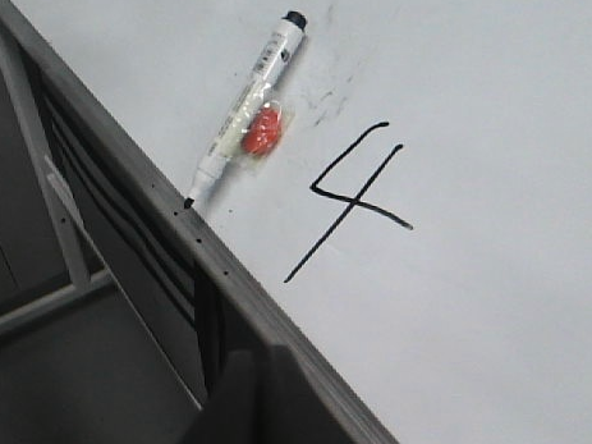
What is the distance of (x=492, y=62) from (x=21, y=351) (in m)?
1.301

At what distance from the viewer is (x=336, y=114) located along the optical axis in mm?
347

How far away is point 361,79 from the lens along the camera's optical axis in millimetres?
343

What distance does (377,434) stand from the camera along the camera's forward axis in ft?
0.949

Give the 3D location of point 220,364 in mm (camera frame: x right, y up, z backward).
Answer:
(-61, -115, -504)

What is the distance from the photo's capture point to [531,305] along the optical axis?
26.7 centimetres

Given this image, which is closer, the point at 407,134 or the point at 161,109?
the point at 407,134

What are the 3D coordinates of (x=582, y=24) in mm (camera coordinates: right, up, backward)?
(124, 85, -282)

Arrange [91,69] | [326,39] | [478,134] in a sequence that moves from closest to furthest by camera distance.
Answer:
[478,134] → [326,39] → [91,69]

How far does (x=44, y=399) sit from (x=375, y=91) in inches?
45.90

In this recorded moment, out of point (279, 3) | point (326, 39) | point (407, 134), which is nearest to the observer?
point (407, 134)

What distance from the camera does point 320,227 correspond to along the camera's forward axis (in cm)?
33.6

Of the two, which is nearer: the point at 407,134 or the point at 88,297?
the point at 407,134

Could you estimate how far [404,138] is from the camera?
0.319 m

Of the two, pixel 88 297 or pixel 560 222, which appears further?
pixel 88 297

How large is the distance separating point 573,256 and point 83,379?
121.7cm

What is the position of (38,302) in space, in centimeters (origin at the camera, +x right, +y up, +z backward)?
(-56.2, -17.6, -134.5)

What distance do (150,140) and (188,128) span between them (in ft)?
0.120

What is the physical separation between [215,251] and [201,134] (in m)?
0.082

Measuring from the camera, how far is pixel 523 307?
0.880 ft

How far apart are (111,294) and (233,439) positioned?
1.448 m

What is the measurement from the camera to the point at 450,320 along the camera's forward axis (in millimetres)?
284

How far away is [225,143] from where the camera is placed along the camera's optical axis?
36.3cm
